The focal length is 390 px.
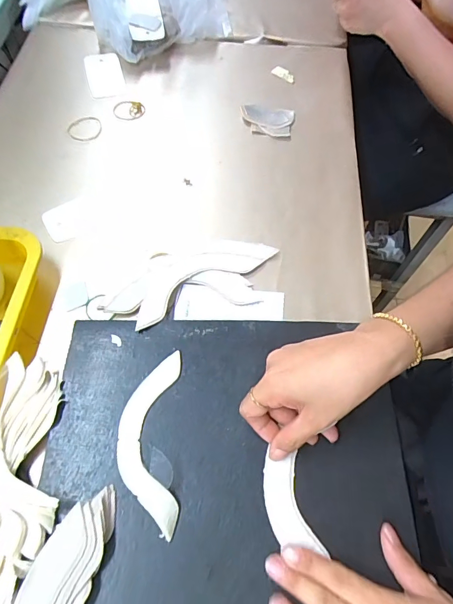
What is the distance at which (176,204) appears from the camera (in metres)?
0.488

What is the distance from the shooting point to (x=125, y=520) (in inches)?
12.15

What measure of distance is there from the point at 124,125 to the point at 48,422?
0.415 metres

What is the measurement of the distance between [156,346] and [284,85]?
0.464 metres

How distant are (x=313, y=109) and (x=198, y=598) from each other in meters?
0.601

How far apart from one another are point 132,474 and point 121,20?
2.023ft

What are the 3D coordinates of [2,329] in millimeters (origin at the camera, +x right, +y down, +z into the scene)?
(-223, 28, 390)

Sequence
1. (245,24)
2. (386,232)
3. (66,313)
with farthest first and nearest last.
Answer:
(386,232), (245,24), (66,313)

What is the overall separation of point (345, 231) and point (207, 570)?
0.376m

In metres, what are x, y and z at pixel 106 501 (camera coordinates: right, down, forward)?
(-0.094, 0.156, 0.307)

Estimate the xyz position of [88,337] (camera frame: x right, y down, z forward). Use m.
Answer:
(-0.133, 0.034, 0.378)

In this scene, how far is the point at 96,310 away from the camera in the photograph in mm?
417

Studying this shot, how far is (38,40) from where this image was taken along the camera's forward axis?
24.44 inches

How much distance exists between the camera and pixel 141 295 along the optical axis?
1.385 feet

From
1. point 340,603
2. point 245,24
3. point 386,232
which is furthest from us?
point 386,232

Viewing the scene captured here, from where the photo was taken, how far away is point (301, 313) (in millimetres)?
423

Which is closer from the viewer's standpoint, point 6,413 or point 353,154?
point 6,413

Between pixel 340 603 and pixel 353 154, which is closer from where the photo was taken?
pixel 340 603

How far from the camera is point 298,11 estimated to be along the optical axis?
25.69 inches

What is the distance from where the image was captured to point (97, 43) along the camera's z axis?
24.57 inches

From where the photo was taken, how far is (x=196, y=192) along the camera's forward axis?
49.9 cm

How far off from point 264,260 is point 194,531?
278 millimetres

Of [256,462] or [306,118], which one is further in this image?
[306,118]
